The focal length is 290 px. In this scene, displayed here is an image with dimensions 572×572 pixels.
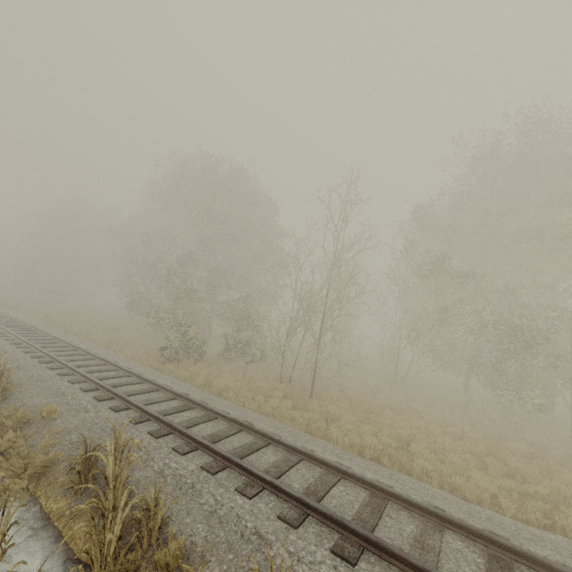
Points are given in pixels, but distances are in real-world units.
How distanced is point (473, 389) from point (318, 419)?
595 inches

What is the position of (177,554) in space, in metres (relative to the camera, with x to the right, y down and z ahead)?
(-1.53, 3.78, 4.03)

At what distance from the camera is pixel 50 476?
231 inches

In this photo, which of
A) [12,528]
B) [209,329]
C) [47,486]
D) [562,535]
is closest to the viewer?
[12,528]

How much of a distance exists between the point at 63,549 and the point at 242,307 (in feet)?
58.0

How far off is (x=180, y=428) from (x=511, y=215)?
1929 cm

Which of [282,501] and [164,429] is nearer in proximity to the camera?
[282,501]

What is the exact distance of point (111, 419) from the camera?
7.62m

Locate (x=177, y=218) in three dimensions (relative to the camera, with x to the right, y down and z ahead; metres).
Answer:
(-10.28, -6.39, 27.08)

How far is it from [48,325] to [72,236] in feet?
78.1

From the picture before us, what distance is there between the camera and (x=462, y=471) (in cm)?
757

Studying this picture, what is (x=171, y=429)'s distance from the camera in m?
7.32

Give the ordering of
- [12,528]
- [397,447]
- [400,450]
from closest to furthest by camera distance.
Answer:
1. [12,528]
2. [400,450]
3. [397,447]

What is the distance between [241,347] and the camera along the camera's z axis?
1741 centimetres

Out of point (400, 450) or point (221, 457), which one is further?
point (400, 450)

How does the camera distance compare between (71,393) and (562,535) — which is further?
(71,393)

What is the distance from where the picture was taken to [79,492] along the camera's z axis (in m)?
5.28

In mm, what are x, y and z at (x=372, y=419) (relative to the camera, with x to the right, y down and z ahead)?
(3374, 5227, 11188)

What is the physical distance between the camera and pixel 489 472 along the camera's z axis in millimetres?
8586

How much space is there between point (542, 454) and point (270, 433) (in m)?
9.66

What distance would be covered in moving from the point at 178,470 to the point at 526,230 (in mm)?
18898

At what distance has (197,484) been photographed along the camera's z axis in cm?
554
